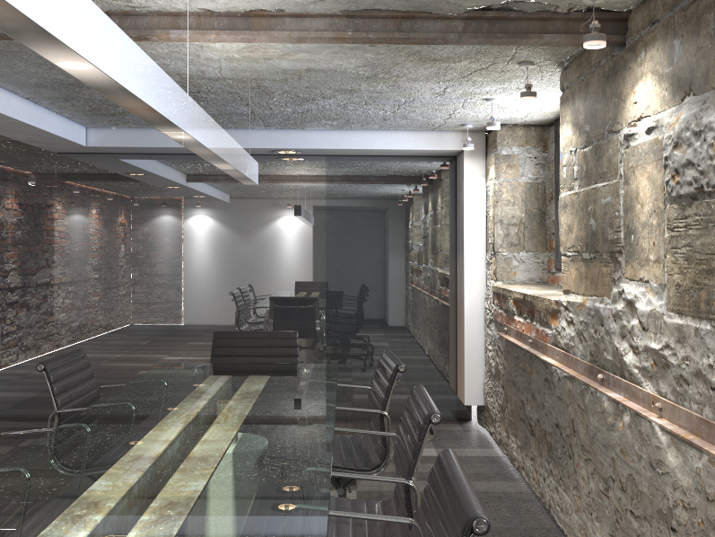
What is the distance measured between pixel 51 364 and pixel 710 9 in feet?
8.88

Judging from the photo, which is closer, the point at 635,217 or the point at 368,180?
the point at 635,217

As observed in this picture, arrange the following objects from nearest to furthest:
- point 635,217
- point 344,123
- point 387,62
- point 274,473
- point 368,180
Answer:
1. point 274,473
2. point 635,217
3. point 387,62
4. point 344,123
5. point 368,180

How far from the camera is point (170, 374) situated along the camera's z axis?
3.72 metres

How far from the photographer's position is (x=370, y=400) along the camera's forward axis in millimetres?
3629

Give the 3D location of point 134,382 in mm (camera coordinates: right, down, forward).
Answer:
(-974, 498, 3489)

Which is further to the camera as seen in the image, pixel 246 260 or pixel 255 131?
pixel 246 260

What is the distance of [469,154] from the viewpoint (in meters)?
5.66

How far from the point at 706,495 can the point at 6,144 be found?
5485mm

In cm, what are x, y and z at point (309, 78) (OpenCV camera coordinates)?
(-24, -95, 394)

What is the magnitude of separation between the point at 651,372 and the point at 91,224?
4589 mm

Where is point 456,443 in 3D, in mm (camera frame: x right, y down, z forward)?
(663, 1171, 5397)

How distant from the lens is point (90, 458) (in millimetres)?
2248

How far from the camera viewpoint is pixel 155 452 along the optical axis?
232 cm

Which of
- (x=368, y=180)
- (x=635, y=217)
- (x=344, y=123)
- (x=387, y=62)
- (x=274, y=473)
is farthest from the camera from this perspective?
(x=368, y=180)

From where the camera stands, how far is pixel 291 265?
607 cm

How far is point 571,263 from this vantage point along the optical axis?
11.7 feet

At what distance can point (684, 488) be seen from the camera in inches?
94.8

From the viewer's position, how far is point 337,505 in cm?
271

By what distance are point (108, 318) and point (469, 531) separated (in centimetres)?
510

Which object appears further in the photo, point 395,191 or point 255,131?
point 395,191

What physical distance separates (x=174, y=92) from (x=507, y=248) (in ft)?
11.8

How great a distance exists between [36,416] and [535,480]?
3.85 metres
